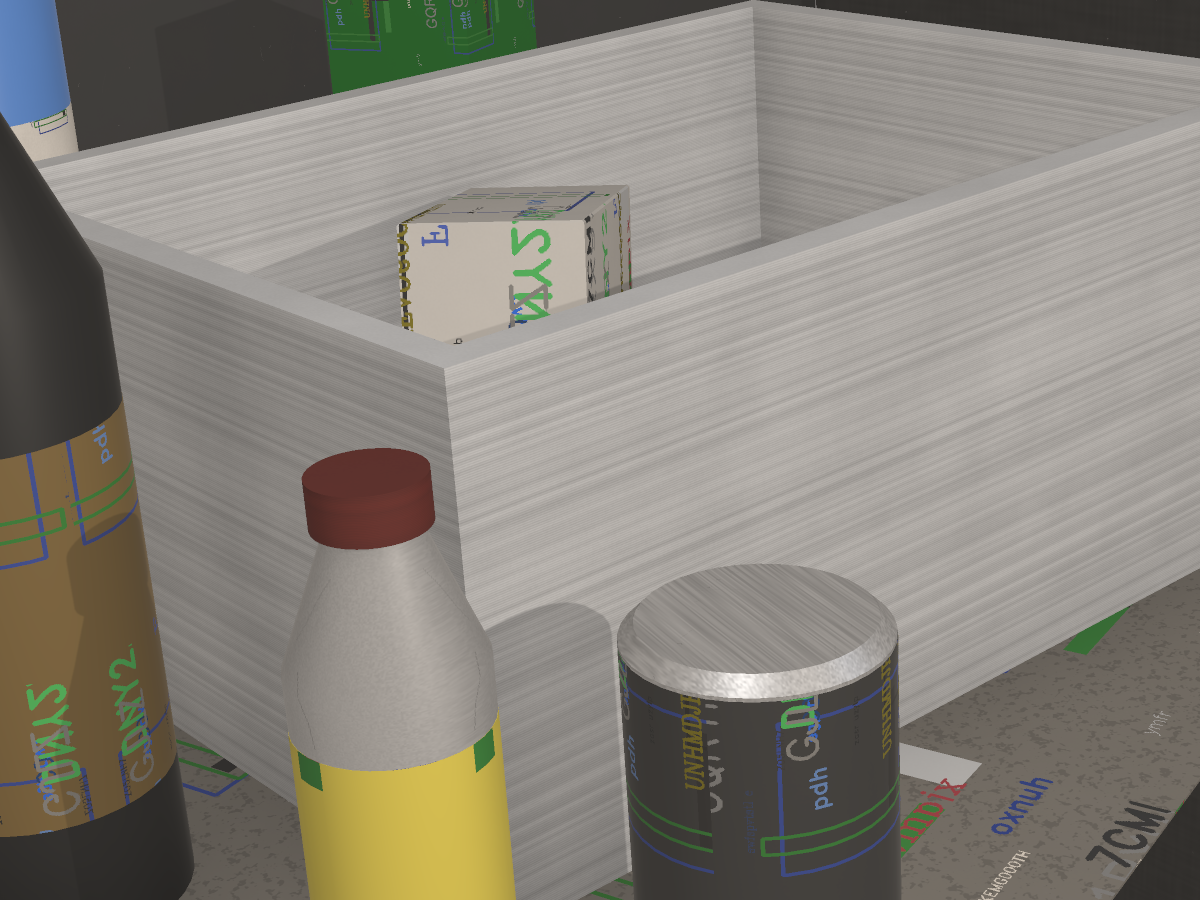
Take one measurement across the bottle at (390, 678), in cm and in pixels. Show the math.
Actual span: about 5.0 cm
Edge pixels: (283, 689), (494, 668)
Apparent span = sqrt((494 - 283)^2 + (689 - 668)^2) = 212 px
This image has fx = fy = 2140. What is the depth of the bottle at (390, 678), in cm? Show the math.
Distance = focal length * actual span / apparent span = 2140 * 5.0 / 212 = 50.5 cm
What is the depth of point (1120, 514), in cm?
74.6
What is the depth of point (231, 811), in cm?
67.1
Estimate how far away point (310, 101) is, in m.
0.838
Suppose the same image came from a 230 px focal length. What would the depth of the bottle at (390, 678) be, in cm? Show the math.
Distance = focal length * actual span / apparent span = 230 * 5.0 / 212 = 5.4 cm
